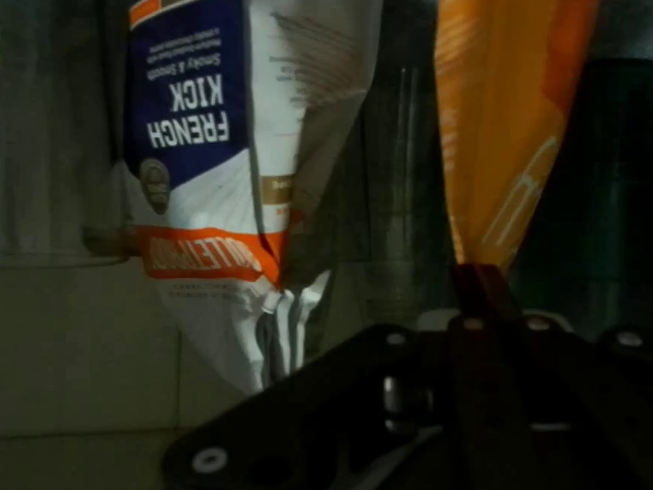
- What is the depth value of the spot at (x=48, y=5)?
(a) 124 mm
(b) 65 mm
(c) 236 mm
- (c)
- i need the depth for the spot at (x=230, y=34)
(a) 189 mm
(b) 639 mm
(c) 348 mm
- (a)
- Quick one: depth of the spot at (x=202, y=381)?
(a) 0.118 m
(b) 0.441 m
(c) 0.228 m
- (b)
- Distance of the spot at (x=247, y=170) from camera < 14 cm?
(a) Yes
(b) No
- (b)
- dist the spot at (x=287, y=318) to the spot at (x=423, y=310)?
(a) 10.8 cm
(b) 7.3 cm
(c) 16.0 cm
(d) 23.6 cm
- (d)
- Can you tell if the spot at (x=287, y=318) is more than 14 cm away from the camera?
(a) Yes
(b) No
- (a)
